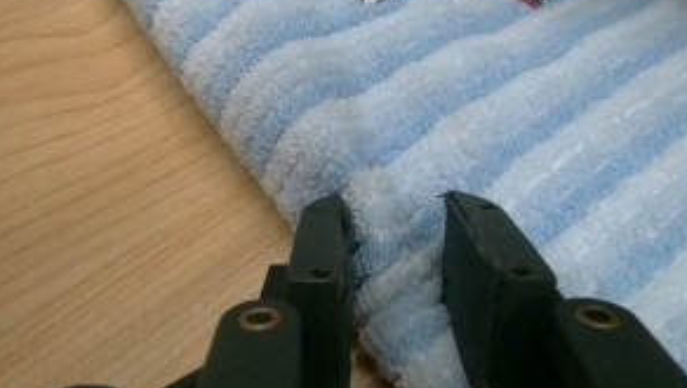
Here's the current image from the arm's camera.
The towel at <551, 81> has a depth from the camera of 13.1 cm.
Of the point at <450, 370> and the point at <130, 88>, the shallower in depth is the point at <450, 370>.
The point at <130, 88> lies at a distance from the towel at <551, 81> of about 11.2 cm.
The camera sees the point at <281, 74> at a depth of 12.0 cm.
